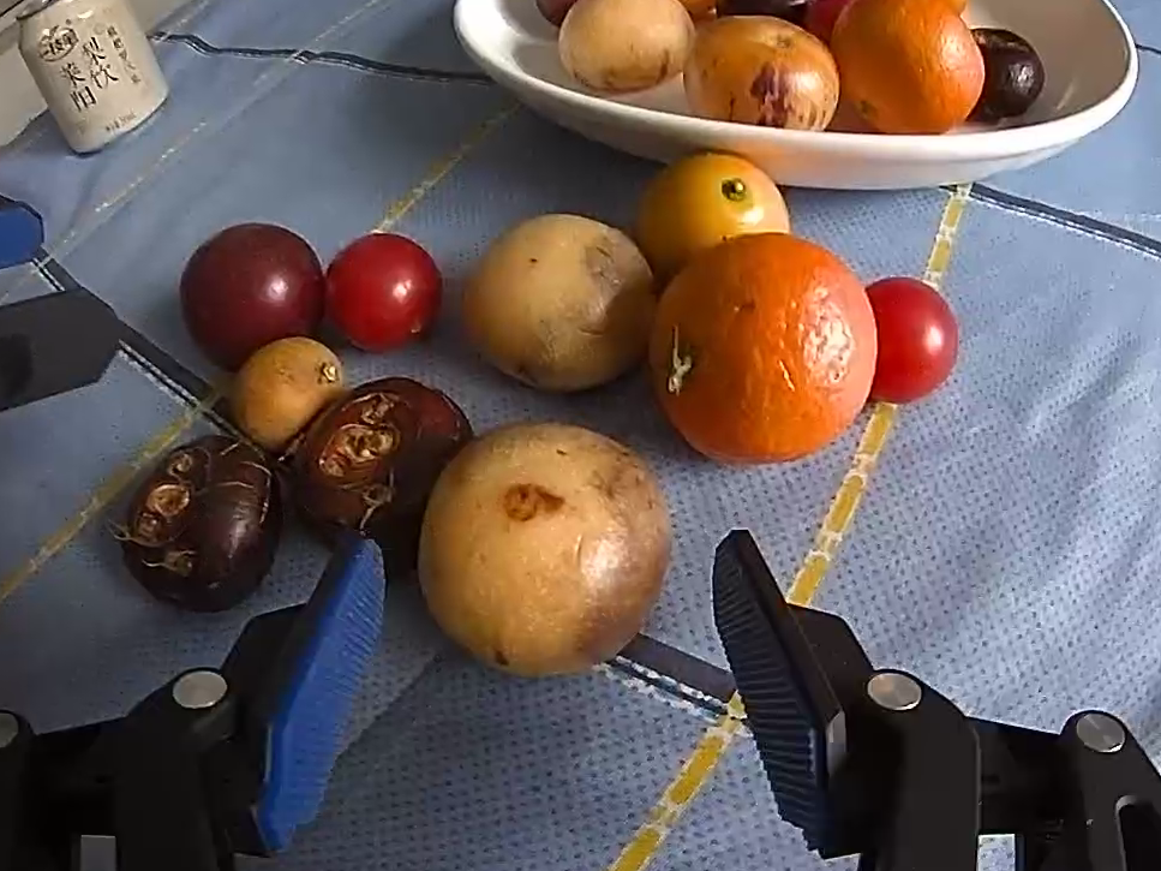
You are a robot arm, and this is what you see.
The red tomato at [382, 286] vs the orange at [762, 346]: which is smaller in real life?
red tomato
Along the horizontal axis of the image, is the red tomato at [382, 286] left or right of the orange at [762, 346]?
left
